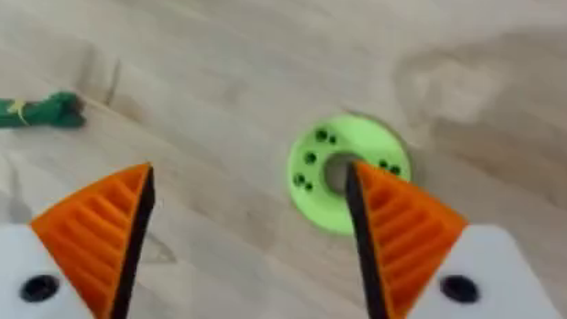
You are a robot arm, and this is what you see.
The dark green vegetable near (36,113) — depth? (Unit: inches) approx. 17.3 inches
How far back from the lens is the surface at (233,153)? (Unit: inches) approx. 16.4 inches
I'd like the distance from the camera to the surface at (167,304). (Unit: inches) approx. 17.8 inches
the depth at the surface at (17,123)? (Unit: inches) approx. 18.0 inches
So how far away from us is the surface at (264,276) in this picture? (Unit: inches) approx. 16.6 inches
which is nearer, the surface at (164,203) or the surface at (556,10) the surface at (556,10)
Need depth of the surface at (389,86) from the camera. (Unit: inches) approx. 14.9 inches
